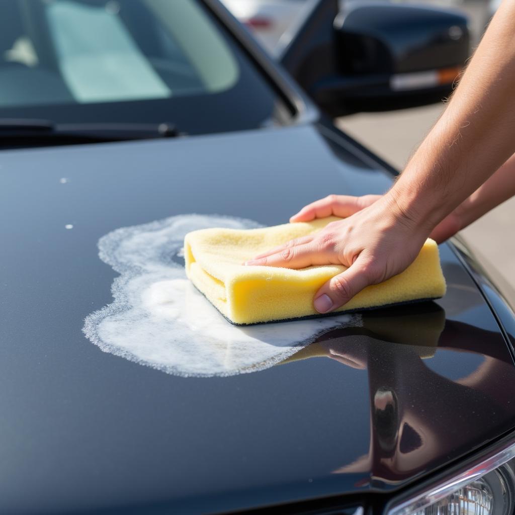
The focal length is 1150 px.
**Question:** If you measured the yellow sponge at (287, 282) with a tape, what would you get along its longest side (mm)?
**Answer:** 230 millimeters

